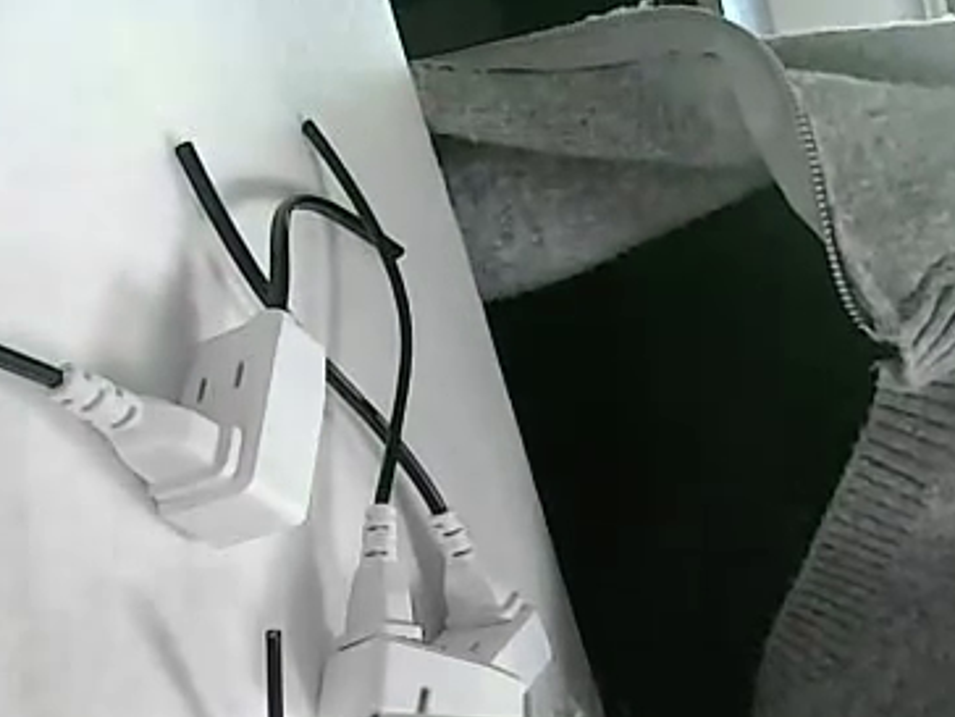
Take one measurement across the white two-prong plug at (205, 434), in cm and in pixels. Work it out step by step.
Real size ≈ 3.7 cm
Opposite edges: (189, 376), (235, 543)
Apparent size = sqrt((235 - 189)^2 + (543 - 376)^2) = 173 px
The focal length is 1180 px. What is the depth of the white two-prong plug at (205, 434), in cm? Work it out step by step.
Depth = focal length * real size / apparent size = 1180 * 3.7 / 173 = 25.2 cm
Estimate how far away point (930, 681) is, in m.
0.368
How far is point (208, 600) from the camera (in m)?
0.249
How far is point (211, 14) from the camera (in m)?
0.280
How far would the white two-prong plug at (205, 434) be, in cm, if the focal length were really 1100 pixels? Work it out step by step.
Depth = focal length * real size / apparent size = 1100 * 3.7 / 173 = 23.5 cm
